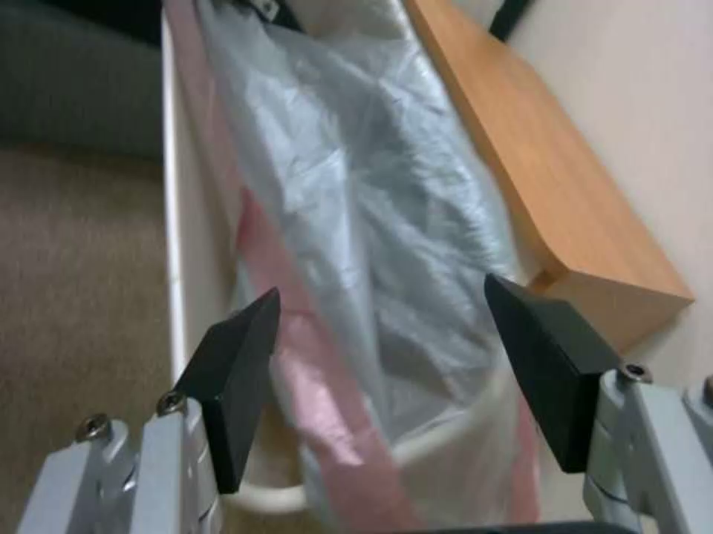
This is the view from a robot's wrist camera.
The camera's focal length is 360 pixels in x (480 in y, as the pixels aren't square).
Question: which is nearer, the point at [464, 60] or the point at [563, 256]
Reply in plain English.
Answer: Looking at the point at [464, 60] and the point at [563, 256], what sits nearer the lens is the point at [563, 256].

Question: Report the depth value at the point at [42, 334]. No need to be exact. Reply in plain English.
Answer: The distance between the lens and the point at [42, 334] is 47 cm.

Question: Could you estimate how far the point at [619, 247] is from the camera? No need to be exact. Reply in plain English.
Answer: From where the picture was taken, the point at [619, 247] is about 39 cm away.

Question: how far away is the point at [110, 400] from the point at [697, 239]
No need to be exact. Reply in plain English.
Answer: Going straight from the point at [697, 239] to the point at [110, 400] covers 79 cm.

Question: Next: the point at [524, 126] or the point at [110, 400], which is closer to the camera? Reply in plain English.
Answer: Between the point at [110, 400] and the point at [524, 126], the nearer to the camera turns out to be the point at [524, 126].

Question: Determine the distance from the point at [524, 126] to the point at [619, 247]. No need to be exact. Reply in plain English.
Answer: The real-world distance between the point at [524, 126] and the point at [619, 247] is approximately 14 cm.

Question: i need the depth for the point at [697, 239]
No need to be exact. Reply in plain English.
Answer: The distance between the lens and the point at [697, 239] is 46 cm.

